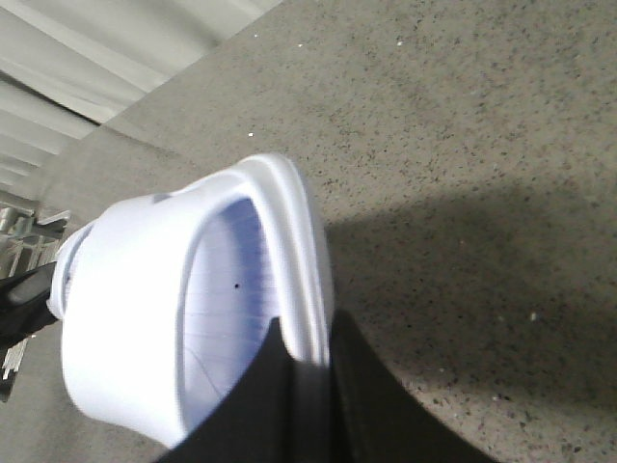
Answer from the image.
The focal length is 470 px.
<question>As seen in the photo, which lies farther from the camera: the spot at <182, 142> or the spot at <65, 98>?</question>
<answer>The spot at <65, 98>.</answer>
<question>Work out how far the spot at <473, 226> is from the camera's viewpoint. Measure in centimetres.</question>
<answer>About 26.8 centimeters.</answer>
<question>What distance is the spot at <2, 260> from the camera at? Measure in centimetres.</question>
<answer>About 121.4 centimeters.</answer>
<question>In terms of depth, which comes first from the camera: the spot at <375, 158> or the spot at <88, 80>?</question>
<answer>The spot at <375, 158>.</answer>
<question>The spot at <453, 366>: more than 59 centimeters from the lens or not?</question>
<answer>No.</answer>
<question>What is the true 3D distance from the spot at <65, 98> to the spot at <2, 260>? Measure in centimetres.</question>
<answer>About 57.1 centimeters.</answer>
